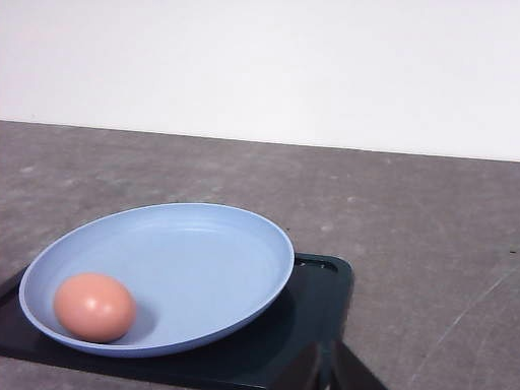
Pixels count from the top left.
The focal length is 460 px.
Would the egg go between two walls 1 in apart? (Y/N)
N.
